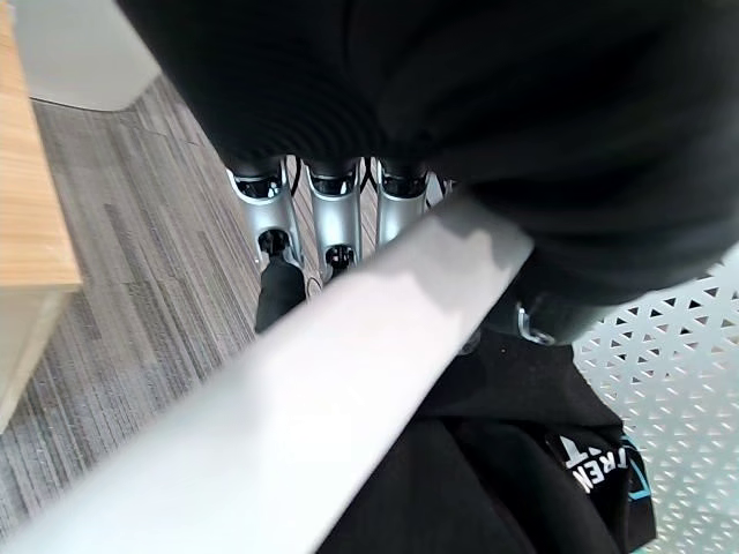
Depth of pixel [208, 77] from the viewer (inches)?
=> Maybe 2.5 inches.
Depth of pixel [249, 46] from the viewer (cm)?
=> 5.5 centimetres or so.
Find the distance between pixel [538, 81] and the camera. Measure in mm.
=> Estimated at 47 millimetres.
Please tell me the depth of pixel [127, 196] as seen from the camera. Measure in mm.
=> Looks like 775 millimetres.
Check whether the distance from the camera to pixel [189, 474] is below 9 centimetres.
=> Yep
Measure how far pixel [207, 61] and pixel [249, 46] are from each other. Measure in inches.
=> approx 0.4 inches
